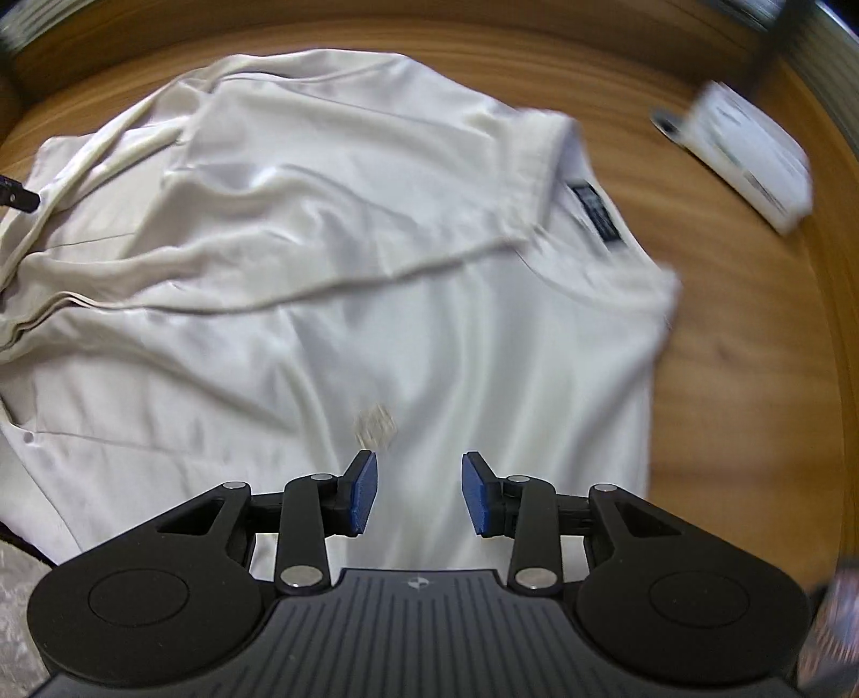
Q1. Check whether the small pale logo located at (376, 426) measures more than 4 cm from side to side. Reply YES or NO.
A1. NO

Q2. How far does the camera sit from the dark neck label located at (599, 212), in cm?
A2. 25.4 cm

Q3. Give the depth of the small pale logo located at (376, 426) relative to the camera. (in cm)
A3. 21.0 cm

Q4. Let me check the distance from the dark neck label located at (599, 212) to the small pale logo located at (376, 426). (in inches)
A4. 8.4 in

